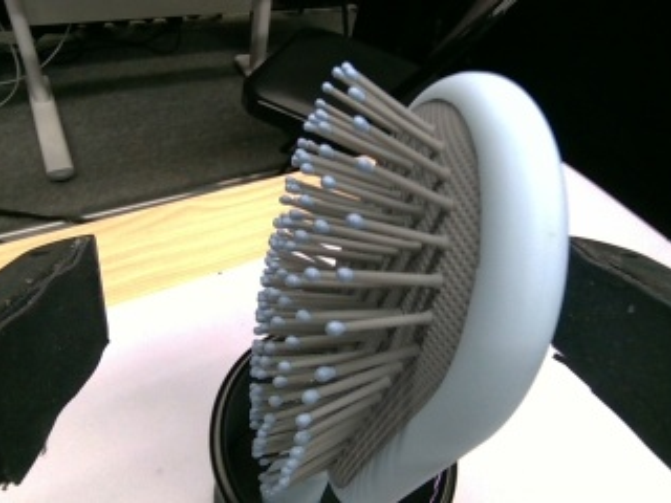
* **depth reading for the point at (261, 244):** 363 millimetres
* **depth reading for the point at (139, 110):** 1448 millimetres
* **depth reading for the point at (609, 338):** 81 millimetres
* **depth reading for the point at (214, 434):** 153 millimetres
